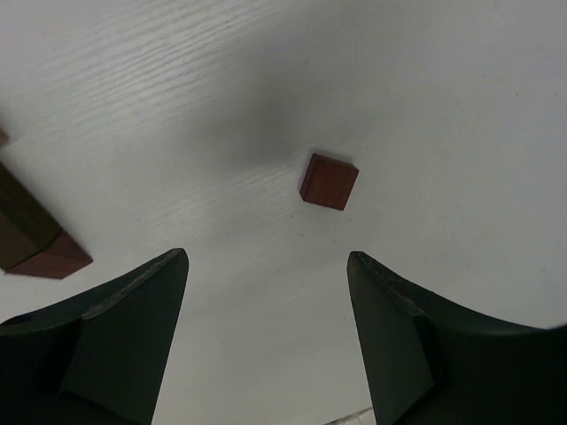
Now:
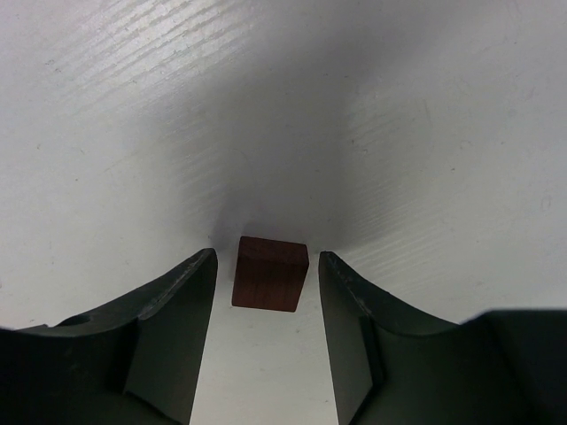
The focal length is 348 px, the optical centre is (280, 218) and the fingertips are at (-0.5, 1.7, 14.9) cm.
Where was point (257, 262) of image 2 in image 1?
[325, 164]
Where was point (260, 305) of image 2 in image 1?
[322, 200]
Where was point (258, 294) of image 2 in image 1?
[323, 190]
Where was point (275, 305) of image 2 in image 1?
[331, 201]
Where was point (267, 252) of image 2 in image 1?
[331, 161]
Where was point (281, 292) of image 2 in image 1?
[337, 193]
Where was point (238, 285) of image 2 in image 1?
[312, 183]
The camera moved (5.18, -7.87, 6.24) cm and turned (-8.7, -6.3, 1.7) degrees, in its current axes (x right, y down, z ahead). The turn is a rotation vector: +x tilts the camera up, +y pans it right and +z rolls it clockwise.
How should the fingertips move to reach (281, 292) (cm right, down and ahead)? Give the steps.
Same point in image 1: (337, 193)
Lens distortion: small
Corrected for the turn = (337, 193) rotated by (8.7, 6.3, -1.7) degrees = (377, 135)
Disparity in y = 135 - 292 = -157 px
Pixels from centre = 135 - 218 = -83 px
Depth = (focal length · move down - pixels from centre · move ahead) / disparity = (348 · (-7.87) - (-83) · 6.24) / (-157) = (-2738.76 - (-517.92)) / (-157) = -2220.84 / (-157) = 14.1 cm
Right of the camera = (x - centre x) · depth / focal length = (281 - 280) · 14.1 / 348 = 0.0 cm
Down from the camera = (y - centre y) · depth / focal length = (292 - 218) · 14.1 / 348 = 3.0 cm
From the fingertips = (right, down, depth) - fingertips = (0.0, 3.0, 14.1) - (-0.5, 1.7, 14.9) = (0.5, 1.3, -0.8) cm
Between the fingers? yes
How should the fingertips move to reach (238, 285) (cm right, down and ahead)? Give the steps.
Same point in image 1: (312, 183)
Lens distortion: small
Corrected for the turn = (312, 183) rotated by (8.7, 6.3, -1.7) degrees = (351, 126)
Disparity in y = 126 - 285 = -159 px
Pixels from centre = 126 - 218 = -92 px
Depth = (focal length · move down - pixels from centre · move ahead) / disparity = (348 · (-7.87) - (-92) · 6.24) / (-159) = (-2738.76 - (-574.08)) / (-159) = -2164.68 / (-159) = 13.6 cm
Right of the camera = (x - centre x) · depth / focal length = (238 - 280) · 13.6 / 348 = -1.6 cm
Down from the camera = (y - centre y) · depth / focal length = (285 - 218) · 13.6 / 348 = 2.6 cm
From the fingertips = (right, down, depth) - fingertips = (-1.6, 2.6, 13.6) - (-0.5, 1.7, 14.9) = (-1.1, 0.9, -1.3) cm
Between the fingers? yes
